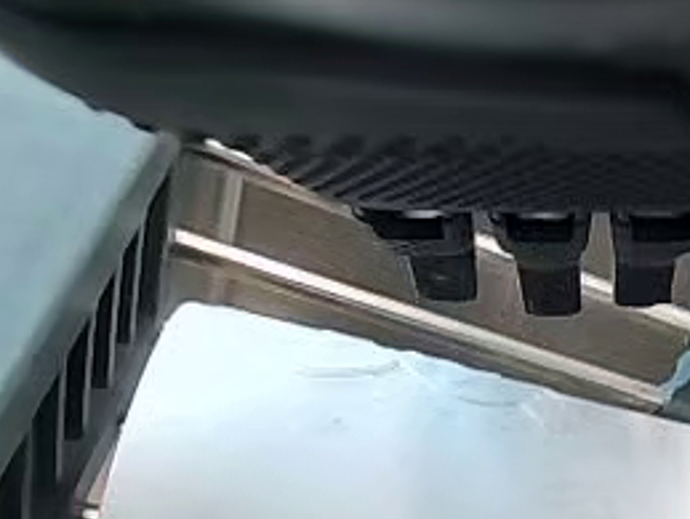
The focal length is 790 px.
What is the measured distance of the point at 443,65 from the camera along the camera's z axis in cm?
5.4

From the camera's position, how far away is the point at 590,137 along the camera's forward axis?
2.25 inches

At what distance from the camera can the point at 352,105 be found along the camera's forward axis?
6.0 centimetres

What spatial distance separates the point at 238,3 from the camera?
0.182ft

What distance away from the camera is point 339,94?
5.9 centimetres

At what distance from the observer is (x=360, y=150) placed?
0.066 metres

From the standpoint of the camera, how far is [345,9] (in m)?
0.053
